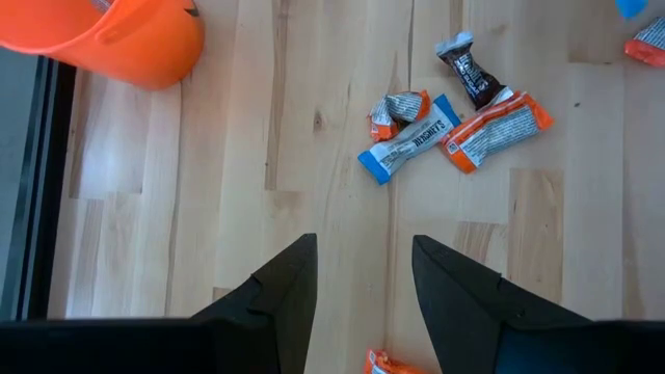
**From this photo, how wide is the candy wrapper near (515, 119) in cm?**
approx. 3.5 cm

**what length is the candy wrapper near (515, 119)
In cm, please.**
approx. 8.2 cm

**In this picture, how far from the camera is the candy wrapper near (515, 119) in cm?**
approx. 27.5 cm

